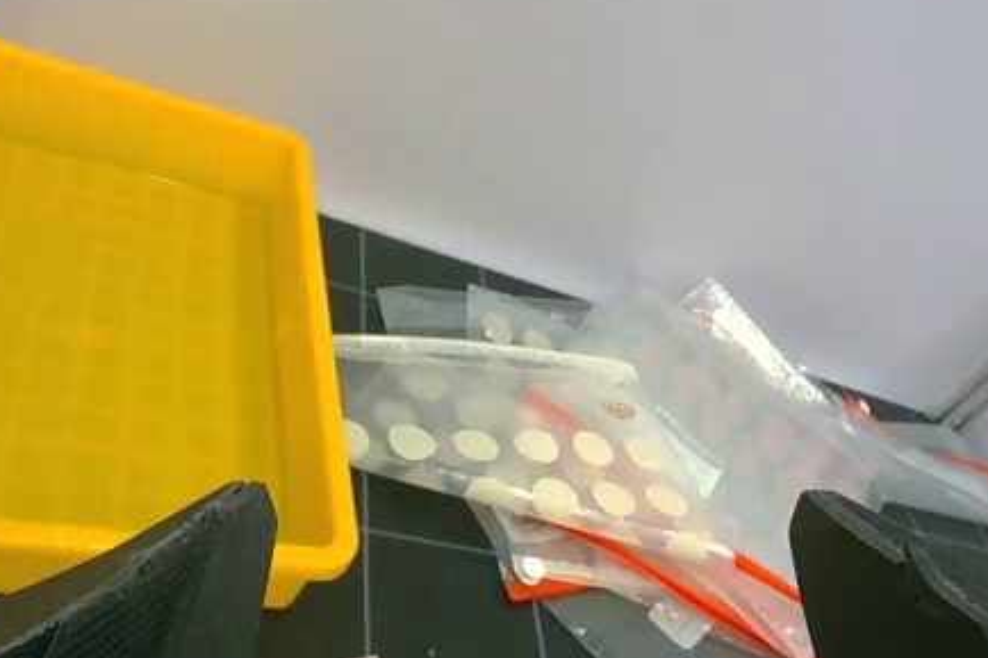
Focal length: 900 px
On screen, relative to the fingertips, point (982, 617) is lower.
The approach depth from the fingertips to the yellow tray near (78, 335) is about 27 cm.
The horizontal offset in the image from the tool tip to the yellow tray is 26 cm to the left.
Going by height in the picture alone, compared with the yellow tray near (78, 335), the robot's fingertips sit lower.
